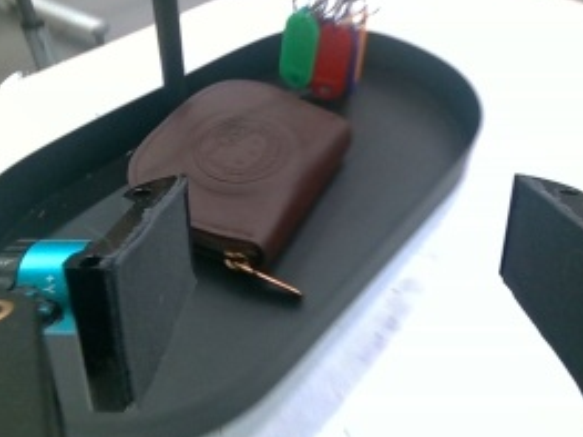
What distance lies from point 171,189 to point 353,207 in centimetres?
16.4

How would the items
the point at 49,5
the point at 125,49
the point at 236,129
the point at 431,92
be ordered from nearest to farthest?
1. the point at 236,129
2. the point at 431,92
3. the point at 125,49
4. the point at 49,5

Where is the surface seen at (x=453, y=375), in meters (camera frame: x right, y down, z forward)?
(0.065, 0.063, 0.193)

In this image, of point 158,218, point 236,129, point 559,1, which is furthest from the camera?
point 559,1

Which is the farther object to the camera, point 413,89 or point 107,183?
point 413,89

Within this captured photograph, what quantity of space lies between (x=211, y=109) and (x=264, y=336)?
0.404ft

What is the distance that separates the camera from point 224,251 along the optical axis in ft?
0.691

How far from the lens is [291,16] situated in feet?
0.881

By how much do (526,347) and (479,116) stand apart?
4.97 inches

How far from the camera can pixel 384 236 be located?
210 mm

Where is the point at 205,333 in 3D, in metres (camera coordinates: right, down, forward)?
(-0.036, 0.048, 0.202)

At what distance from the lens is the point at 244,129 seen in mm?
246

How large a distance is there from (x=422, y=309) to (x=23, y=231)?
0.618ft

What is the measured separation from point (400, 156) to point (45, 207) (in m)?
0.192

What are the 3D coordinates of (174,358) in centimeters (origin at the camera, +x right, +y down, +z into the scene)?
(-4.7, 5.5, 19.5)

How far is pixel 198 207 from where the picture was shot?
214 millimetres

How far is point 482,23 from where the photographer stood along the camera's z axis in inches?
15.99

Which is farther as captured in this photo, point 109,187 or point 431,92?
point 431,92

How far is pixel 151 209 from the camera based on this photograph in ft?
0.295

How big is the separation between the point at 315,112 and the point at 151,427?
0.173 metres

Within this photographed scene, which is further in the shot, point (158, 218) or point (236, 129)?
point (236, 129)

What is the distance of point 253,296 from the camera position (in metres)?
0.215

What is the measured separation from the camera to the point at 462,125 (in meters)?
0.285
